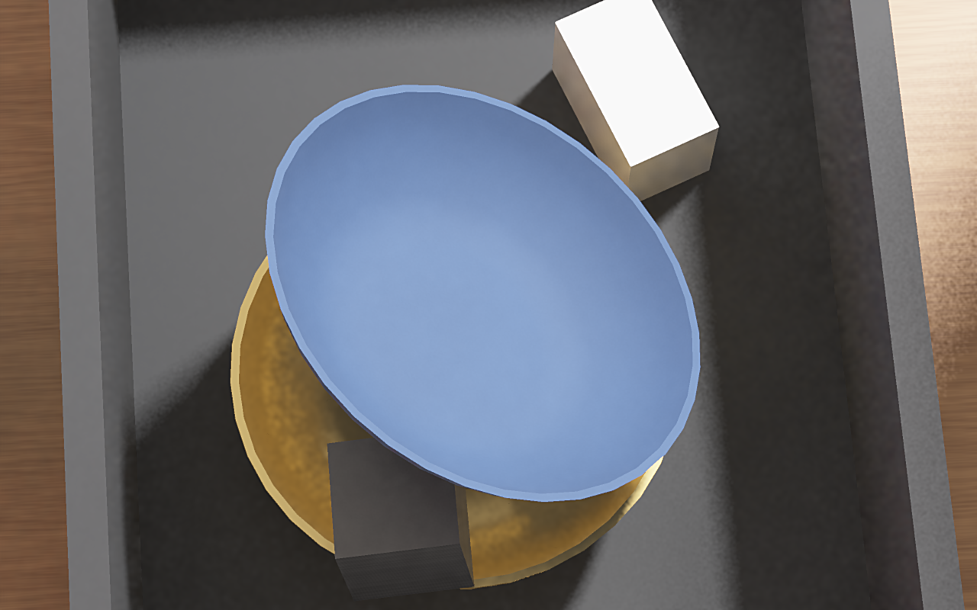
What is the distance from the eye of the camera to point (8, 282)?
1.187 meters

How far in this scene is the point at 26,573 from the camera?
3.780ft

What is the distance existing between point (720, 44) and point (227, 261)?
0.214 metres

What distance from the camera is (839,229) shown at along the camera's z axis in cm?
116.0

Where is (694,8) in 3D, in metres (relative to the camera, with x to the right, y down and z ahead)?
(0.082, -0.118, 1.220)

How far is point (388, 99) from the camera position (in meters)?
1.085

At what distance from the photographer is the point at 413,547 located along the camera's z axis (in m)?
1.046

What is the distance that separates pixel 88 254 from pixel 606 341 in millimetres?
188

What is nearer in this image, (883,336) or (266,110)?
(883,336)

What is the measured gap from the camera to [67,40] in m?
1.088

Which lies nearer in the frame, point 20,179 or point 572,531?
point 572,531

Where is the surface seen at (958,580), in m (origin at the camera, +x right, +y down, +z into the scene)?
(0.159, 0.093, 1.031)

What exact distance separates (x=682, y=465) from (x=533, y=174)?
13.2 cm

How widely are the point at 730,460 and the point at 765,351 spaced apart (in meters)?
0.046

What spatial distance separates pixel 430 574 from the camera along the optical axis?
106.9 cm

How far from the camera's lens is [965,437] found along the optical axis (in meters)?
1.171

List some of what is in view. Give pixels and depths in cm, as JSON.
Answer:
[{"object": "bowl", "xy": [482, 293], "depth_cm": 109.8}]
